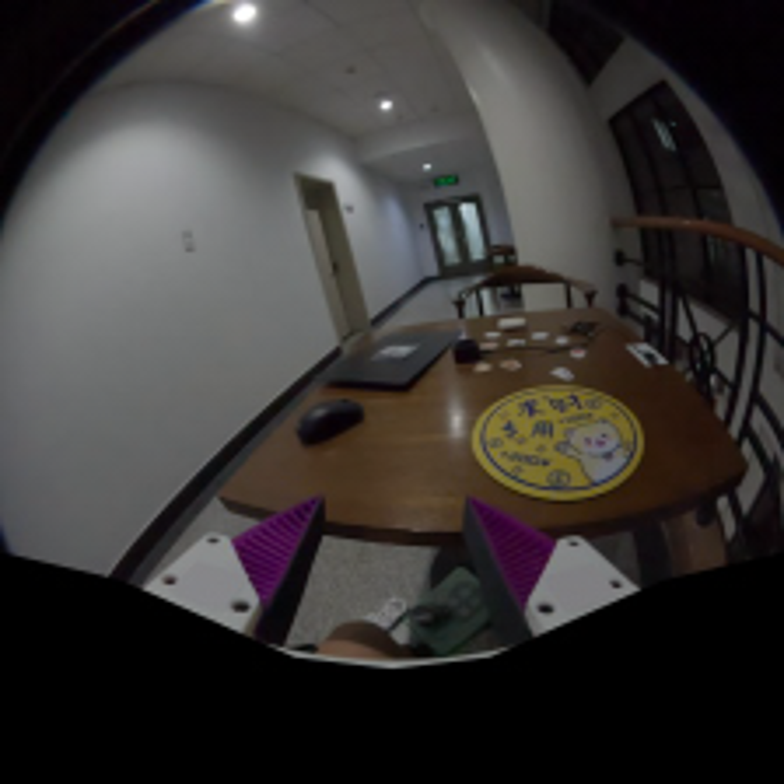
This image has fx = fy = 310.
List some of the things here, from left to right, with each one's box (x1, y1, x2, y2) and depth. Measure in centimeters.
1. black computer mouse: [298, 399, 364, 444]; 44.9 cm
2. black laptop: [322, 329, 462, 388]; 64.2 cm
3. wooden chair: [452, 266, 598, 318]; 135.8 cm
4. small black box: [452, 340, 483, 364]; 57.6 cm
5. round yellow mat: [472, 385, 644, 500]; 31.3 cm
6. small white card: [626, 343, 668, 368]; 44.0 cm

